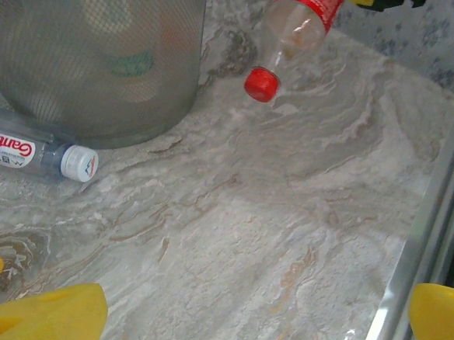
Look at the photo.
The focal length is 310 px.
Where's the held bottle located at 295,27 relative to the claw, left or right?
Right!

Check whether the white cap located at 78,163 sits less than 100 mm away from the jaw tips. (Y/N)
N.

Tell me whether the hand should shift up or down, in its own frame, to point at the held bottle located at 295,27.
The gripper should go up.

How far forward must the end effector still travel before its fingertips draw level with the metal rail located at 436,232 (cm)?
About 22.3 cm.

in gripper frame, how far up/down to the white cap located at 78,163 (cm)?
In the end effector's frame, the vertical correction needed to align with the white cap located at 78,163 is 2.6 cm down.

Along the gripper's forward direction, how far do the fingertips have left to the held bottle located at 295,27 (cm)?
About 18.2 cm.

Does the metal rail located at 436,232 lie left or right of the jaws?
Easy: right.

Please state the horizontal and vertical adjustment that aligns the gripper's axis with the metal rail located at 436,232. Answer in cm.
It's 20.7 cm to the right and 12.5 cm down.

